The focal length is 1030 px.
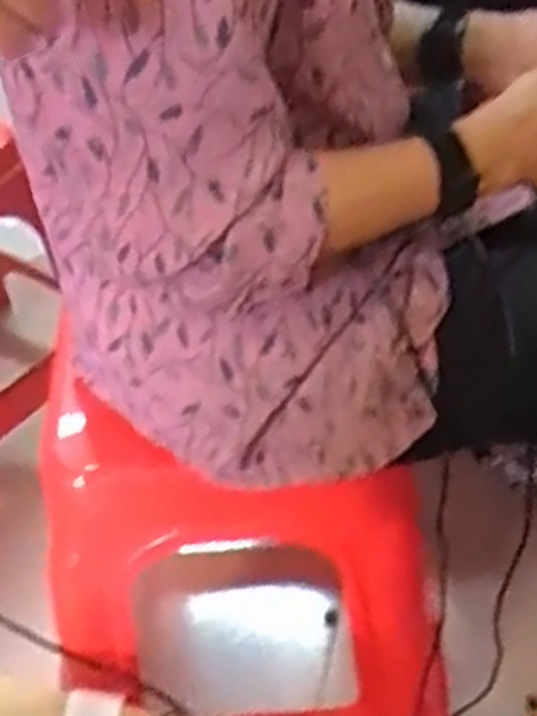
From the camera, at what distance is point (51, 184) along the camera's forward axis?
667 millimetres

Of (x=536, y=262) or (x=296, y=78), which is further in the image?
(x=536, y=262)

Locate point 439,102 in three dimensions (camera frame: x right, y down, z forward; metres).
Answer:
(0.128, -0.192, 0.773)

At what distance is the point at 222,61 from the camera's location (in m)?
0.52

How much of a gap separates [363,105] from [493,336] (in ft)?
0.68

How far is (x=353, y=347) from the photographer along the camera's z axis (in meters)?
0.69

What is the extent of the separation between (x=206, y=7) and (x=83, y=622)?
56.3cm

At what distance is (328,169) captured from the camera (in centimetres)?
59.7

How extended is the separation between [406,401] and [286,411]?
0.262ft

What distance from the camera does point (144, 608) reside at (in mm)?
1182

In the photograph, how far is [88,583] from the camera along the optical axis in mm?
860

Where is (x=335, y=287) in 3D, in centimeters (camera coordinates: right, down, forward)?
(4.5, -4.7, 69.3)

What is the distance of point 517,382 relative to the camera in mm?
765

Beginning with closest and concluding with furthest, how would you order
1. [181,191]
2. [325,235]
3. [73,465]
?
[181,191]
[325,235]
[73,465]

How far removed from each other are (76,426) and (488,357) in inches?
13.40

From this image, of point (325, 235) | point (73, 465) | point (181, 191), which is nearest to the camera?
point (181, 191)

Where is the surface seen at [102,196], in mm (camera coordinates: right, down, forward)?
(-92, -89, 566)

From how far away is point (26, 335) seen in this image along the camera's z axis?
5.230 ft

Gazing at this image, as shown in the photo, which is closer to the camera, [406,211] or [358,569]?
[406,211]

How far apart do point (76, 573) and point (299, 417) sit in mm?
280

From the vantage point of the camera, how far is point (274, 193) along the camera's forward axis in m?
0.58

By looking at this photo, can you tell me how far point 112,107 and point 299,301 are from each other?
0.19 meters
